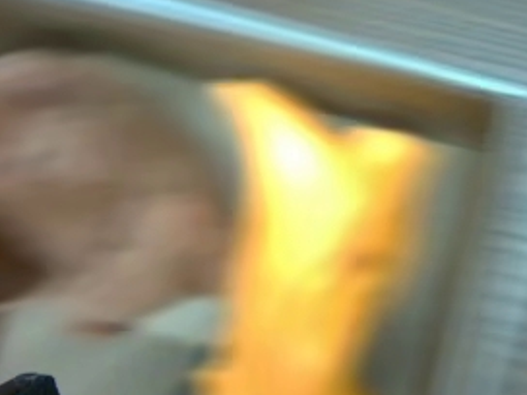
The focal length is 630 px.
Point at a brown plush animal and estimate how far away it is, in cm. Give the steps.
Location: (57, 204)
Edges: (43, 298), (75, 55)
Size in the image = √((75 − 43)² + (298 − 55)²) = 245 px
True size ≈ 7.6 cm
Distance from the camera = focal length × true size ÷ size in the image = 630 × 7.6 ÷ 245 = 19.5 cm
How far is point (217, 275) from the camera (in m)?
0.232
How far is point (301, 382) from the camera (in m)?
0.202
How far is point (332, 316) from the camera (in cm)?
20.2
